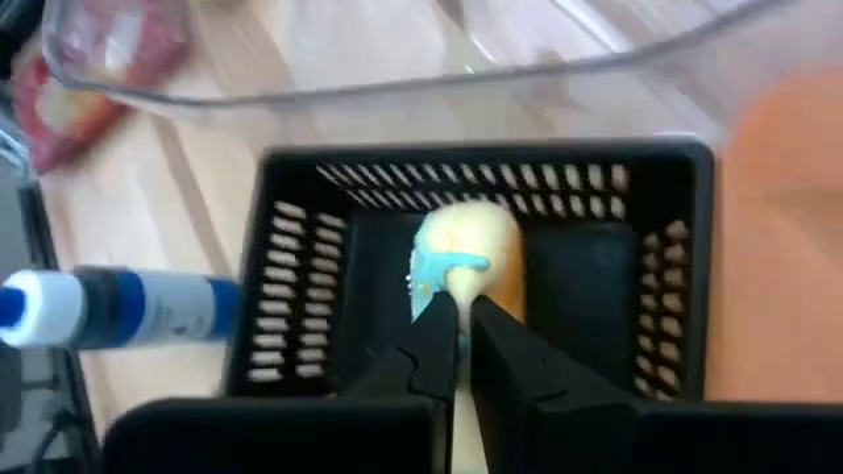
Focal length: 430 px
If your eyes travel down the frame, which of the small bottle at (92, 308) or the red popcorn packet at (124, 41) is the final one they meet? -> the small bottle
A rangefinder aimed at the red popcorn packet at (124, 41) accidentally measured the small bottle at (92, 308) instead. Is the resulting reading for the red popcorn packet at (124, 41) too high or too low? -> too low
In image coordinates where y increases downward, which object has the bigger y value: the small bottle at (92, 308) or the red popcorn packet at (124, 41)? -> the small bottle
